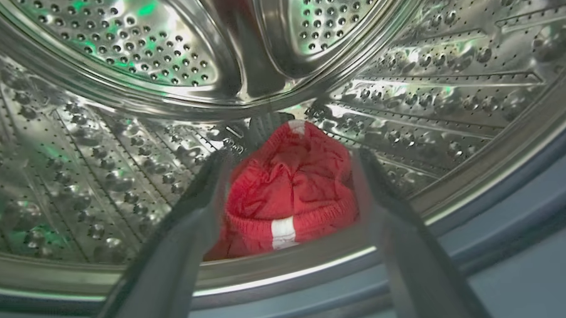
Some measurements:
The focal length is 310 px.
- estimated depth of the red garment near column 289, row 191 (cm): 26.2
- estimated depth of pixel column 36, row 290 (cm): 16.5
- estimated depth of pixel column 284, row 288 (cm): 18.6
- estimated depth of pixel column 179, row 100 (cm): 40.8
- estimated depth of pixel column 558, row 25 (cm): 19.3
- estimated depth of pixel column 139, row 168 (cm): 33.5
